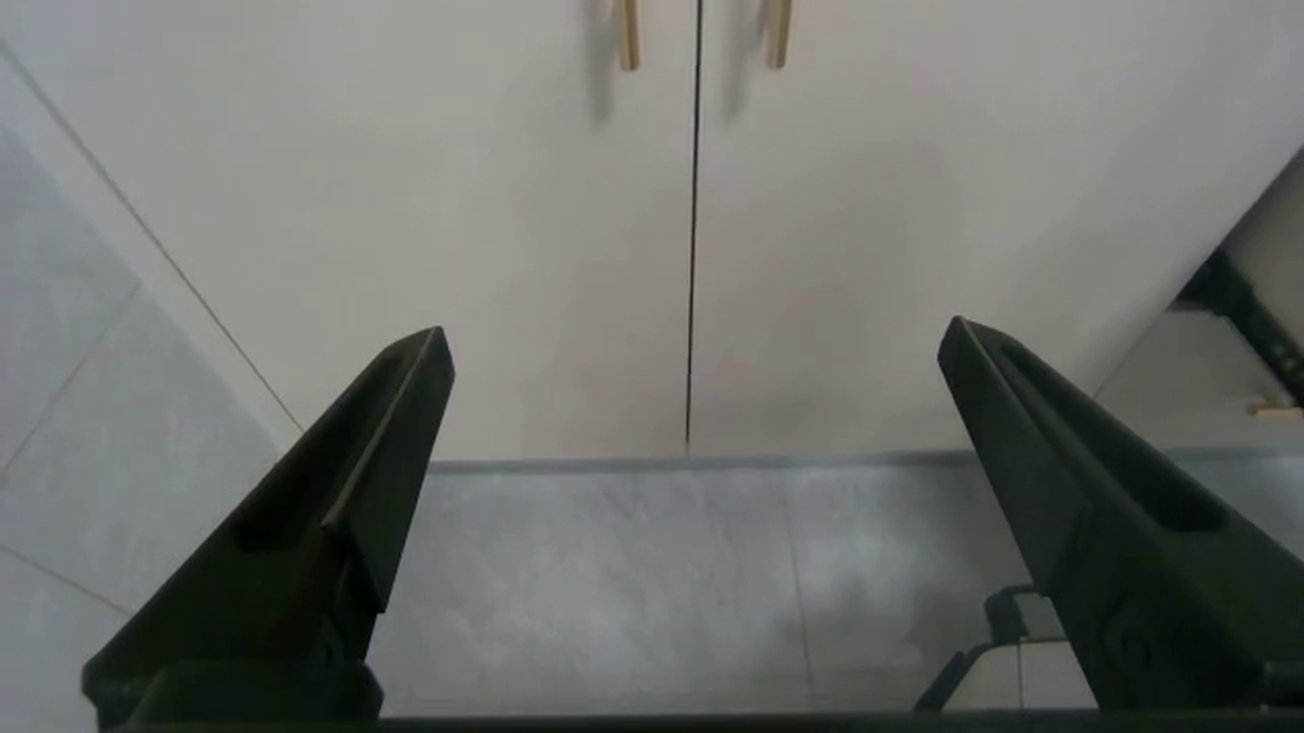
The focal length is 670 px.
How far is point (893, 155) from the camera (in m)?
0.409
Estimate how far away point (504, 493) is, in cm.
76.0
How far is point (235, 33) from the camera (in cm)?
35.2
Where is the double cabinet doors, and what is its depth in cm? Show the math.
Location: (919, 243)
Edges: (149, 230), (1227, 230)
Size in pixels = 1227 - 149 = 1078 px
Physical size ~ 76.4 cm
Distance from the camera = focal length * physical size / size in pixels = 670 * 76.4 / 1078 = 47.5 cm
